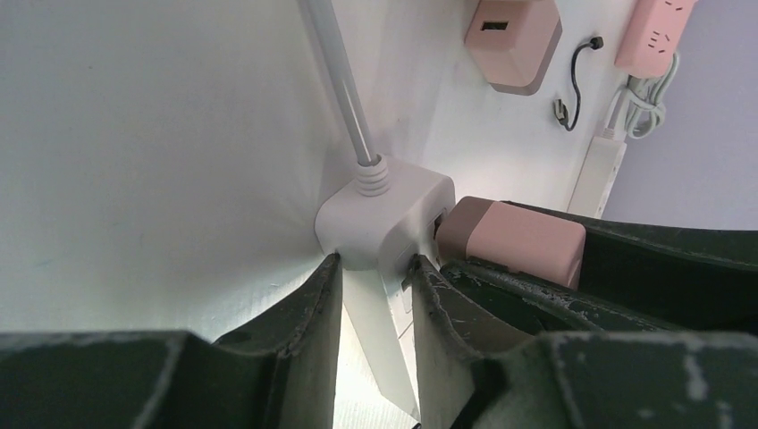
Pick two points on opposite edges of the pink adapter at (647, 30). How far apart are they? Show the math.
Real span ~ 5.2 cm
Edges: (629, 23), (678, 43)
Apparent span = sqrt((678 - 629)**2 + (43 - 23)**2) = 53 px
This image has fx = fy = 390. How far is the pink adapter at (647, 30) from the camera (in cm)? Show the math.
Distance = focal length * real span / apparent span = 390 * 5.2 / 53 = 38.3 cm
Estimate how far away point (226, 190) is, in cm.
11.1
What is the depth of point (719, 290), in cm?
11.5
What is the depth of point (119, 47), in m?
0.08
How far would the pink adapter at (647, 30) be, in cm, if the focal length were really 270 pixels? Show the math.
Distance = focal length * real span / apparent span = 270 * 5.2 / 53 = 26.5 cm
